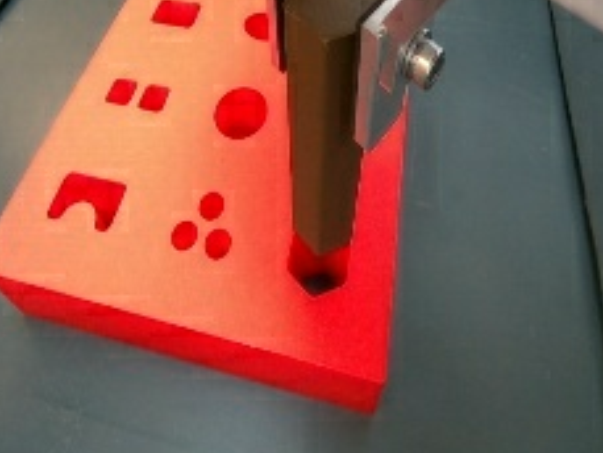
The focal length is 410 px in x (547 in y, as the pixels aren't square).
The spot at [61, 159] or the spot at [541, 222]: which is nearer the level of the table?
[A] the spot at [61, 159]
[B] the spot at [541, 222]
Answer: [B]
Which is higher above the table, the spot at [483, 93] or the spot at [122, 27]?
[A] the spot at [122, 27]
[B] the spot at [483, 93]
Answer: [A]
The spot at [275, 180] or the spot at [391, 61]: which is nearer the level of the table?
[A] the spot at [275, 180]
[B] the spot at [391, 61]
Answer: [A]
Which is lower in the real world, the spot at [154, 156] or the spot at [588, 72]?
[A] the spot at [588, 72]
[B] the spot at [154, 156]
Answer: [A]
